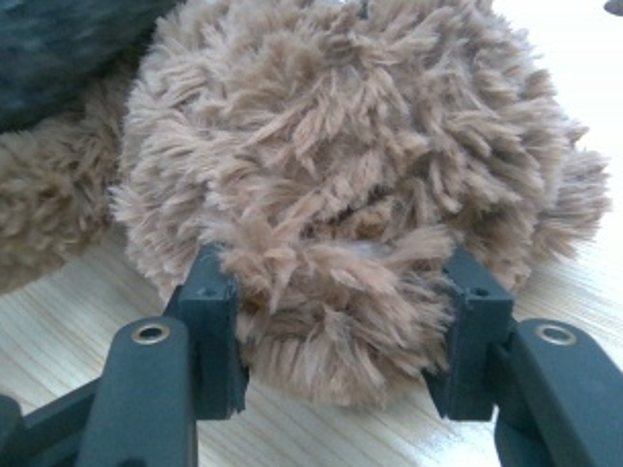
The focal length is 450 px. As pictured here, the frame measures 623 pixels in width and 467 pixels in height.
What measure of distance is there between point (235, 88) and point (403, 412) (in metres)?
0.105

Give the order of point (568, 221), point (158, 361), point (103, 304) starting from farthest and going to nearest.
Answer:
1. point (103, 304)
2. point (568, 221)
3. point (158, 361)

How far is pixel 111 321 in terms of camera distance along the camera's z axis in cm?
17.6

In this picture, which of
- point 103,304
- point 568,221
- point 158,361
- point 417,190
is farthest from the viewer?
point 103,304

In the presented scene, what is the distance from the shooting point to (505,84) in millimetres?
88

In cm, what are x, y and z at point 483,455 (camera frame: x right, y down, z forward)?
(4.7, 6.1, 12.4)

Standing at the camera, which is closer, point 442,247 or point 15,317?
point 442,247

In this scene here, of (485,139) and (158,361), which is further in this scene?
(485,139)

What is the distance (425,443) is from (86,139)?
0.148 metres

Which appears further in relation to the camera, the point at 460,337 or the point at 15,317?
the point at 15,317

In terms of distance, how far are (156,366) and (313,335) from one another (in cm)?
3.0

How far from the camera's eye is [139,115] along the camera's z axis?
10.3 centimetres

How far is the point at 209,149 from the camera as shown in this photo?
0.087 metres

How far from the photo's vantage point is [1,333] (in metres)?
0.180

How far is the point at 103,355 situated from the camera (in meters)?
0.164

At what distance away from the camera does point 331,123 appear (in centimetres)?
8.3

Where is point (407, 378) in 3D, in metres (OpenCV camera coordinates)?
(0.018, 0.027, 0.084)

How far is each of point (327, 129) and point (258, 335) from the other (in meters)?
0.040

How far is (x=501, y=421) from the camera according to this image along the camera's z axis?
7.3 cm

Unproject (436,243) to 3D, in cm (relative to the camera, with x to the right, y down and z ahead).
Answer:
(2.3, 0.2, 8.3)

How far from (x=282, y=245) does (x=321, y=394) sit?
0.029 m

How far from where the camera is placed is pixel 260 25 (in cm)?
8.9
